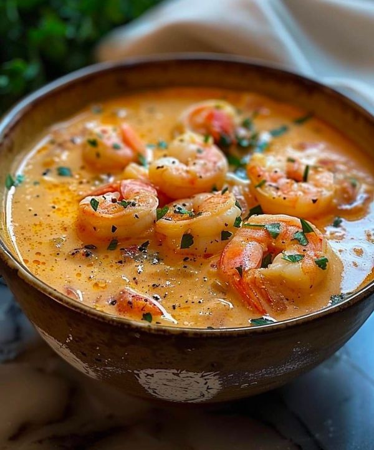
What does the shrimp located at (275, 260) measure across? (Unit: cm) Answer in a sentence.
From the image, the width of the shrimp located at (275, 260) is estimated at 4.7 cm.
depth from camera for the shrimp located at (275, 260)
(Unit: cm) Answer in a sentence.
The shrimp located at (275, 260) appears at a camera distance of 41.7 cm.
